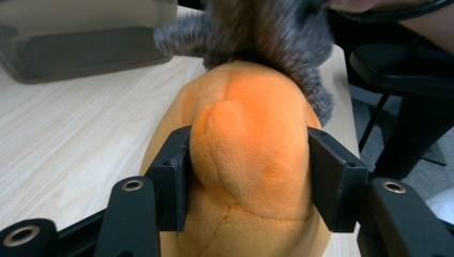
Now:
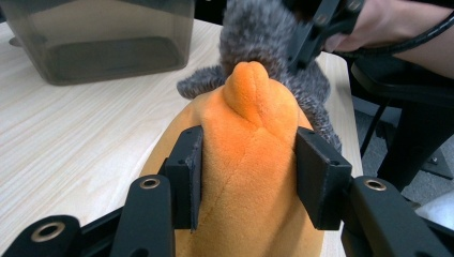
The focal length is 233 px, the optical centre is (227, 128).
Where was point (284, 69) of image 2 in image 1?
moved
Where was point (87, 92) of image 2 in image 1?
[61, 91]
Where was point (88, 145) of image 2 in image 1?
[61, 151]
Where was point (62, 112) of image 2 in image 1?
[32, 115]
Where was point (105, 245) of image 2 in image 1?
on the gripper
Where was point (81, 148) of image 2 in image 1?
[53, 155]
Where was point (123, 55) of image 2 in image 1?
[100, 48]
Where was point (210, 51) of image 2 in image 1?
hidden
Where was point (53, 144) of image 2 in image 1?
[20, 151]
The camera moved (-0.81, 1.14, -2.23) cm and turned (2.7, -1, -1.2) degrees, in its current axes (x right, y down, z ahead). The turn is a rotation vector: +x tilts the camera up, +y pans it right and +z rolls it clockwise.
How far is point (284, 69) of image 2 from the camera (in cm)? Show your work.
In image 1: it moved, so can't triangulate
Estimated depth ≈ 14.1 cm
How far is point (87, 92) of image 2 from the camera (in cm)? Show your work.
In image 1: (61, 91)
Lens distortion: small
Corrected for the turn = (61, 91) rotated by (-2.7, 1, 1.2) degrees = (69, 99)
Disparity in x = 69 − 87 = -18 px
Pixels from centre = 69 − 227 = -158 px
Depth = (focal length × move right − pixels from centre × move ahead) ÷ disparity = (233 × (-0.81) − (-158) × (-2.23)) ÷ (-18) = (-188.73 − 352.34) ÷ (-18) = -541.07 ÷ (-18) = 30.1 cm
